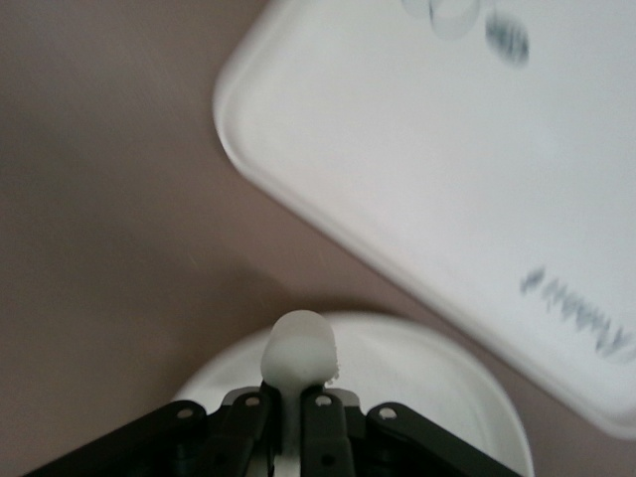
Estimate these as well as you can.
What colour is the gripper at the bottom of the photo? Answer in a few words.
Black
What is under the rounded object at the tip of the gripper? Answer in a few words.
A round white dish
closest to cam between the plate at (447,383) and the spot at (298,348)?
the spot at (298,348)
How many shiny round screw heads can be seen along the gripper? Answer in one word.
Four
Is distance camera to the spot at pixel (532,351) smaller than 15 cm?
no
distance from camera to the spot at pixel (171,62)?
18.7 cm
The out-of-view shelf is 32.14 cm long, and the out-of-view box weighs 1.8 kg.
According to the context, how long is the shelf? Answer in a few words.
32.14 cm
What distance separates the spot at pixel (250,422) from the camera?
10.4 cm
